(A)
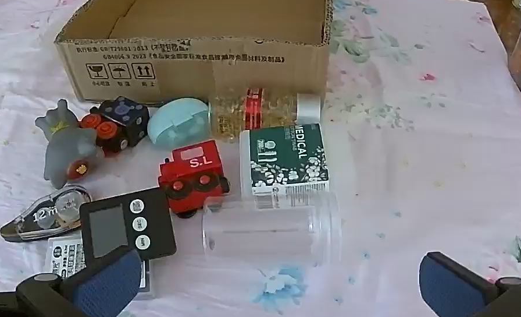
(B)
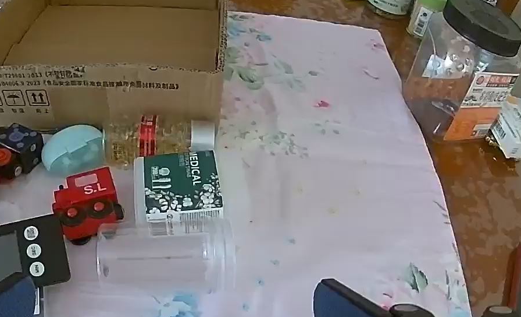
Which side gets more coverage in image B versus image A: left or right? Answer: right
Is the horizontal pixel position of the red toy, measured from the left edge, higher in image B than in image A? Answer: no
